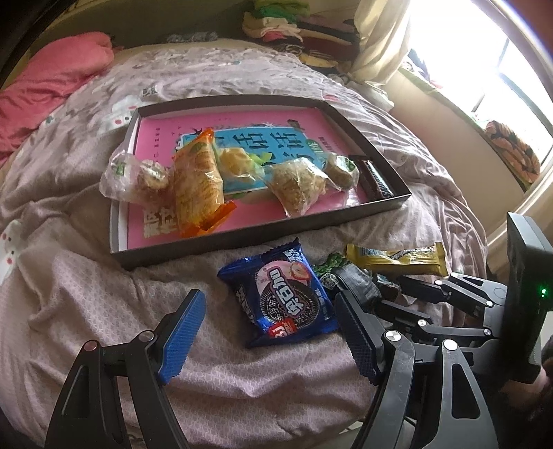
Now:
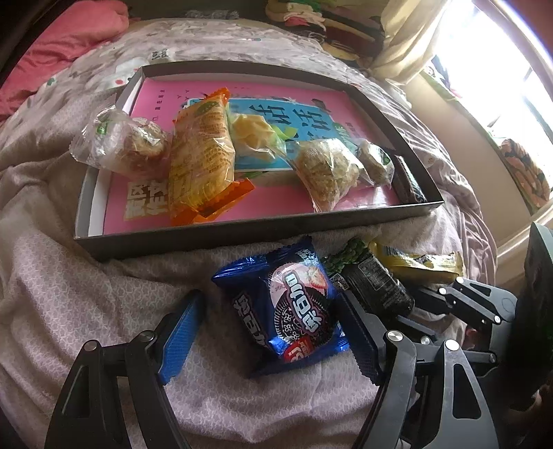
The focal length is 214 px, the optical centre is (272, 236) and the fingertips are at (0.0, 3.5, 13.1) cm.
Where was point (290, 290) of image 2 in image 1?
[273, 281]
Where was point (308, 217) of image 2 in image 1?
[282, 223]
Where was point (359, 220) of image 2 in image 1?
[329, 221]
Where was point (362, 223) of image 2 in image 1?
[332, 223]
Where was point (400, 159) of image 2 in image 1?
[368, 163]
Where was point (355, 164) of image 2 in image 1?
[319, 176]
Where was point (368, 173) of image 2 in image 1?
[335, 180]
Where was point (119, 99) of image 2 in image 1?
[123, 141]
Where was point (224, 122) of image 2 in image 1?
[211, 158]
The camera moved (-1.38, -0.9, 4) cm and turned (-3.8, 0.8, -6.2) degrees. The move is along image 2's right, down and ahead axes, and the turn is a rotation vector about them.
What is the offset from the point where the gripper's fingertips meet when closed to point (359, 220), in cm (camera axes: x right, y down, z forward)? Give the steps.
Same point in image 1: (329, 221)
Lens distortion: too large to triangulate
Estimated depth: about 14.1 cm
Right of the camera: about 6.2 cm
Down from the camera: about -1.1 cm
From the fingertips = (right, down, depth) - fingertips = (6.2, -1.1, 14.1) - (0.0, 3.5, 13.1) = (6.2, -4.6, 1.0) cm
If I closed now, would that point be between the fingertips? no
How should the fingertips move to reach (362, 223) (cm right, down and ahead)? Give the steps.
Same point in image 1: (332, 223)
Lens distortion: too large to triangulate
Estimated depth: about 14.9 cm
Right of the camera: about 6.7 cm
Down from the camera: about -0.9 cm
From the fingertips = (right, down, depth) - fingertips = (6.7, -0.9, 14.9) - (0.0, 3.5, 13.1) = (6.7, -4.4, 1.8) cm
If I closed now, would that point be between the fingertips? no
